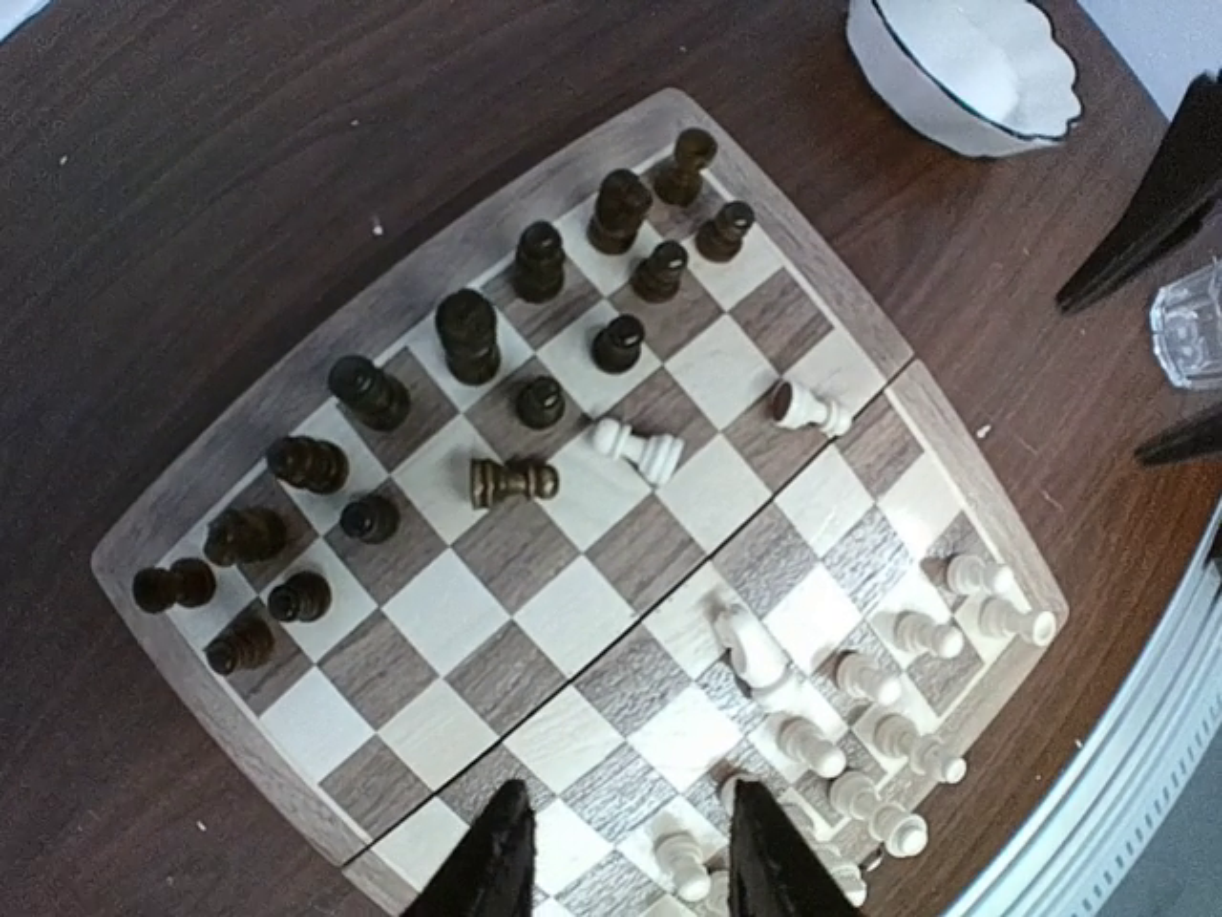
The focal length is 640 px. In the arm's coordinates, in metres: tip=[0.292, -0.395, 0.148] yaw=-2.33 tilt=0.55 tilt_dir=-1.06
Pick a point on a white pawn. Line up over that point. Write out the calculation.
White pawn: pixel (655, 453)
Going straight down, the gripper lands at: (572, 674)
Gap right in the image ≈ 0.023 m
Gap up in the image ≈ 0.070 m
Image right, in the arm's axes = (cos(yaw), sin(yaw)) = (cos(-2.33), sin(-2.33)) = (-0.688, -0.725)
Image up, in the arm's axes = (-sin(yaw), cos(yaw)) = (0.725, -0.688)
Move = gap right * image right + gap up * image up = 0.023 * (-0.688, -0.725) + 0.070 * (0.725, -0.688) = (0.035, -0.065) m
New position = tip + move = (0.292, -0.395) + (0.035, -0.065) = (0.327, -0.460) m
Distance to move = sqrt(0.035^2 + (-0.065)^2) = 0.074 m
Lined up before moving (within 0.02 m)? 0.074 >= 0.02, so no
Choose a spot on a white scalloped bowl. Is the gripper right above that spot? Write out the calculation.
White scalloped bowl: pixel (974, 71)
Going straight down, the gripper lands at: (572, 674)
Gap right in the image ≈ 0.211 m
Gap up in the image ≈ 0.295 m
Image right, in the arm's axes = (cos(yaw), sin(yaw)) = (cos(-2.33), sin(-2.33)) = (-0.688, -0.725)
Image up, in the arm's axes = (-sin(yaw), cos(yaw)) = (0.725, -0.688)
Move = gap right * image right + gap up * image up = 0.211 * (-0.688, -0.725) + 0.295 * (0.725, -0.688) = (0.069, -0.356) m
New position = tip + move = (0.292, -0.395) + (0.069, -0.356) = (0.361, -0.751) m
Distance to move = sqrt(0.069^2 + (-0.356)^2) = 0.363 m
Lined up (within 0.02 m)? 0.363 >= 0.02, so no
